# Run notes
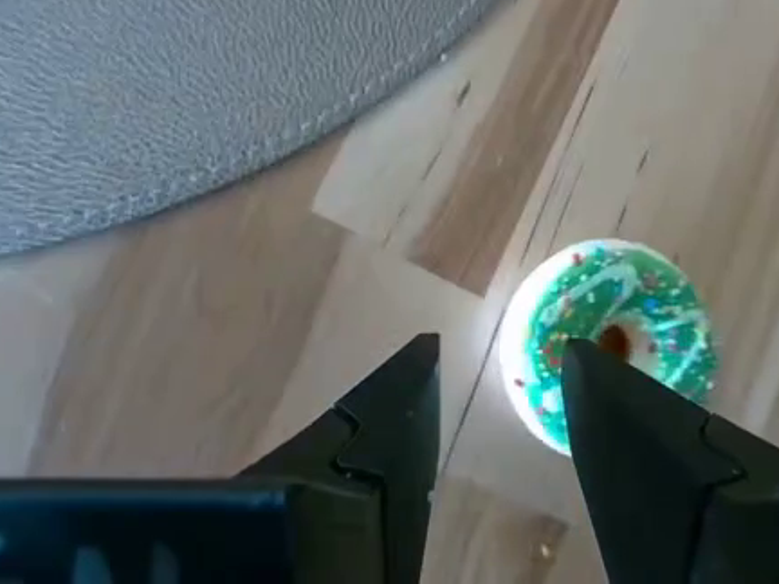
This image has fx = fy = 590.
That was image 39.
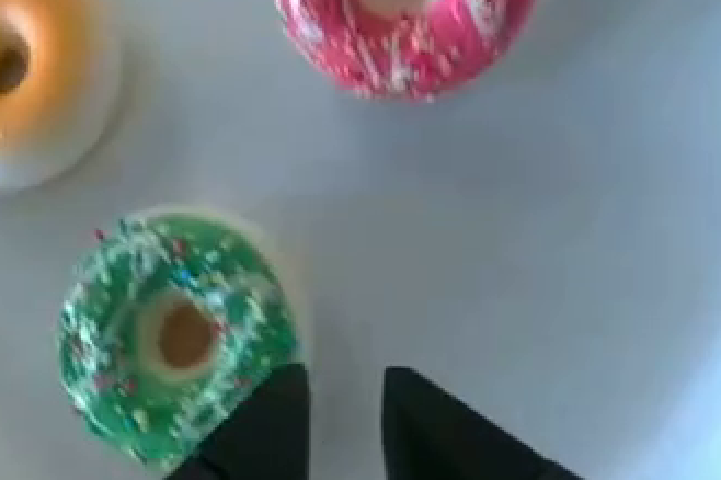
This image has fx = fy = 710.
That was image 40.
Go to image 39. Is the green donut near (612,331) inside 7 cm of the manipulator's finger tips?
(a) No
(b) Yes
(b) Yes
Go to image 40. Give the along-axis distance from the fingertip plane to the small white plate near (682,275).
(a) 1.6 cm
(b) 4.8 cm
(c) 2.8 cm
(c) 2.8 cm
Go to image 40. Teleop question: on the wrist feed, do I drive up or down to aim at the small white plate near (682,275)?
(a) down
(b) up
(b) up
